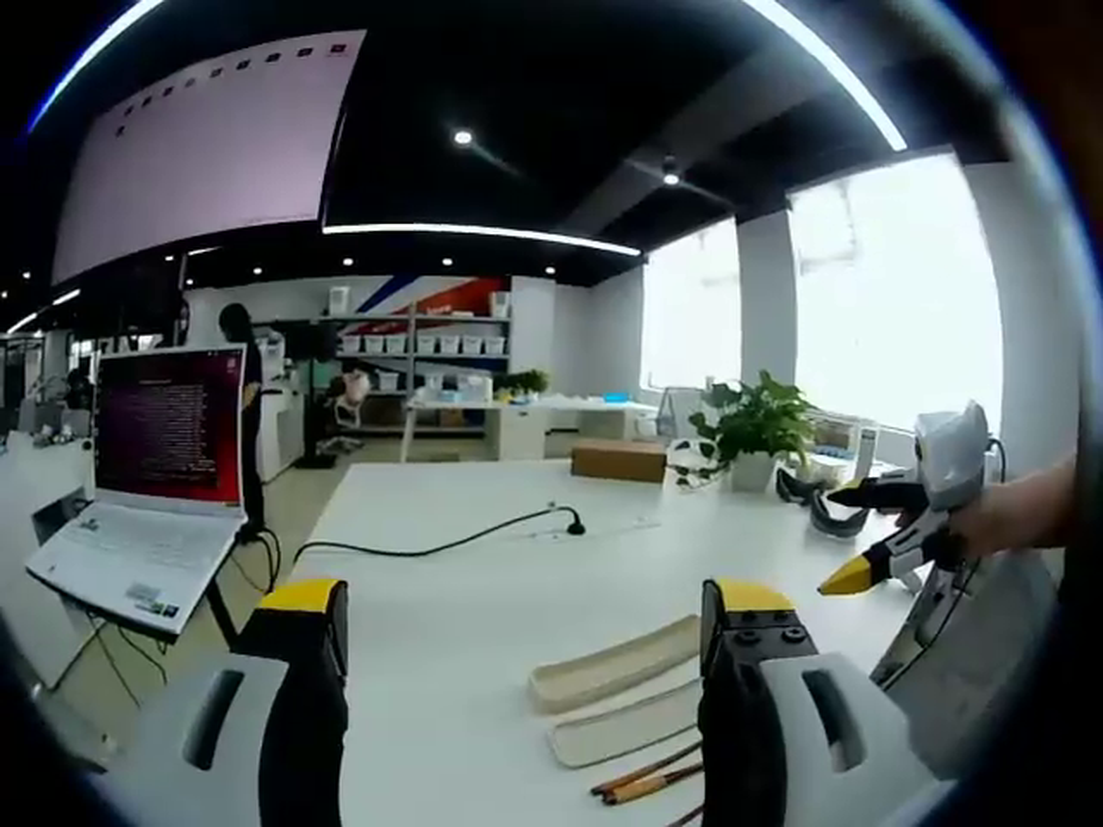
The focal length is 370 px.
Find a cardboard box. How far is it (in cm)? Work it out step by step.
Location: (595, 457)
Opposite edges: (572, 456), (665, 464)
Size in the image = √((665 − 572)² + (464 − 456)²) = 93 px
True size ≈ 29.5 cm
Distance from the camera = focal length × true size / size in the image = 370 × 29.5 / 93 = 117.4 cm
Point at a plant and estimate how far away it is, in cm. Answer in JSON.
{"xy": [760, 417], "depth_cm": 97.7}
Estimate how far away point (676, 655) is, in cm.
35.4
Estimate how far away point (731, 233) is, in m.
3.25
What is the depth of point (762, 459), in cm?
97.6
